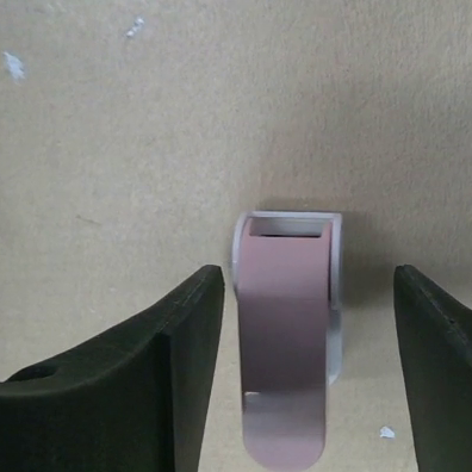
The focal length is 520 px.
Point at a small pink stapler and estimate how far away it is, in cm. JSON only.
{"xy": [285, 333], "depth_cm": 12.8}
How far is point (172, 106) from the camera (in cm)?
14.1
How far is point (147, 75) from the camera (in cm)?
13.7
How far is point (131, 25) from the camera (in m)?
0.132
